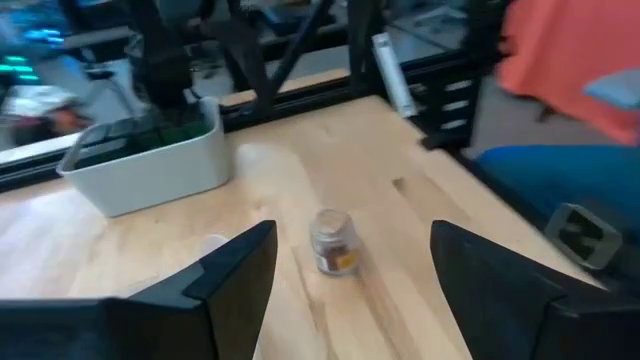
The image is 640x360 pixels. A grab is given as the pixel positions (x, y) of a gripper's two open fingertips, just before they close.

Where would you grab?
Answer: [[301, 252], [368, 241]]

